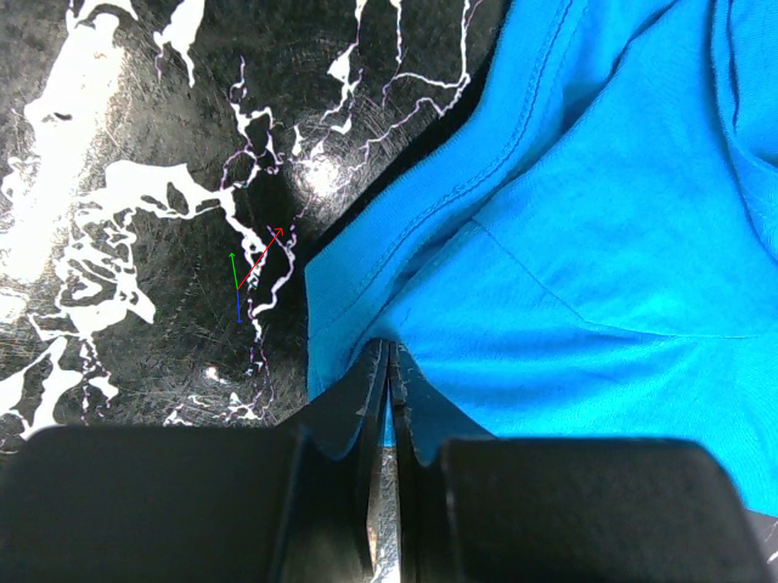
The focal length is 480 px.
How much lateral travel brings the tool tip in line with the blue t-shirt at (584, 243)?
right by 6.4 cm

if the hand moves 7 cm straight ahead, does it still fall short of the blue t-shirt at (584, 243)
no

